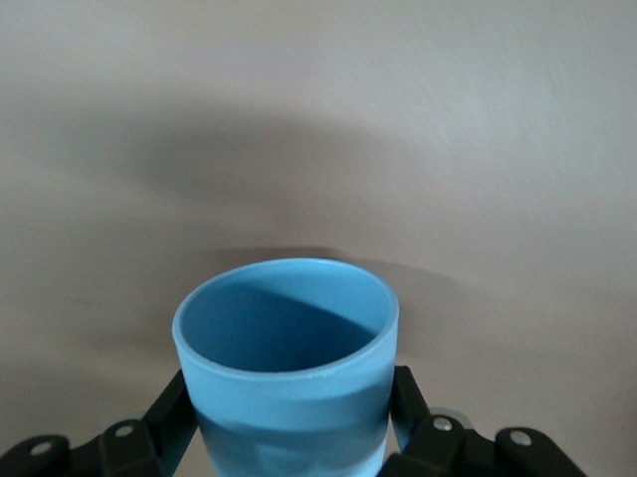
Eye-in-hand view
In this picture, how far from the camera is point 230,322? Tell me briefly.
About 15.4 cm from the camera.
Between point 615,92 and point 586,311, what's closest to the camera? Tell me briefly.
Point 615,92, I think.
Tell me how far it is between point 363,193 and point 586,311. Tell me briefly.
Roughly 12.4 cm in a straight line.
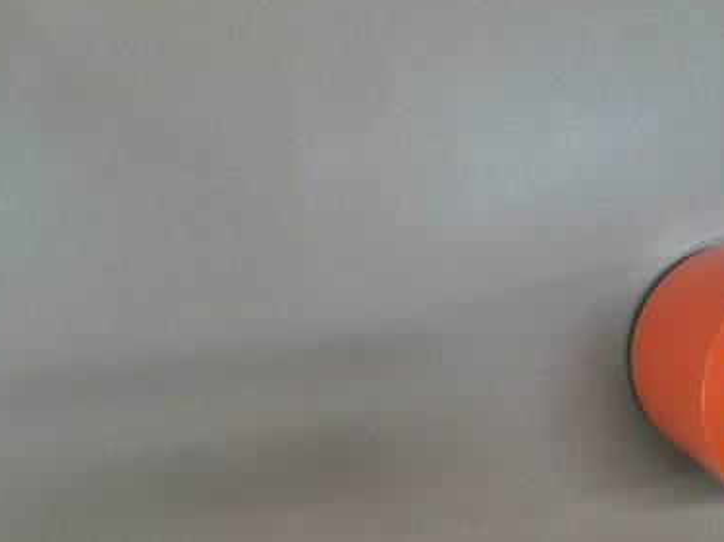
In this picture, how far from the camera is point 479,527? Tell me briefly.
About 62.0 cm from the camera.
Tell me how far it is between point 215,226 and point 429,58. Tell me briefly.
Roughly 21.9 cm in a straight line.
